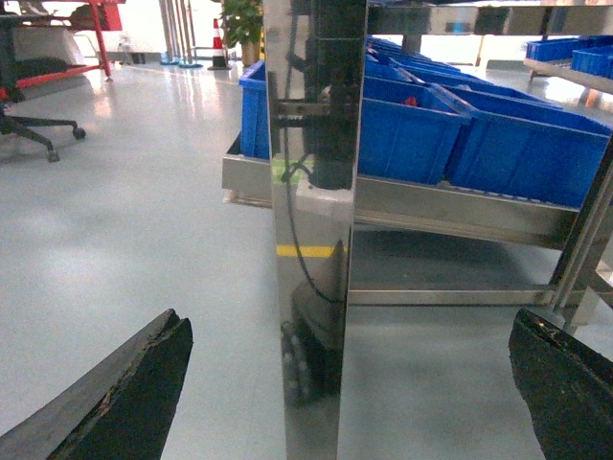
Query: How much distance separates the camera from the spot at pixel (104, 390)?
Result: 7.0 cm
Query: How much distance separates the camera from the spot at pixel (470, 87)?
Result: 143.5 cm
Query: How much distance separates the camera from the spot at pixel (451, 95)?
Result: 91.8 cm
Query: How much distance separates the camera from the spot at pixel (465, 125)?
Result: 82.8 cm
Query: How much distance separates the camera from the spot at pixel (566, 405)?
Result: 8.0 cm
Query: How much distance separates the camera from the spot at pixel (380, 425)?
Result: 69.6 cm
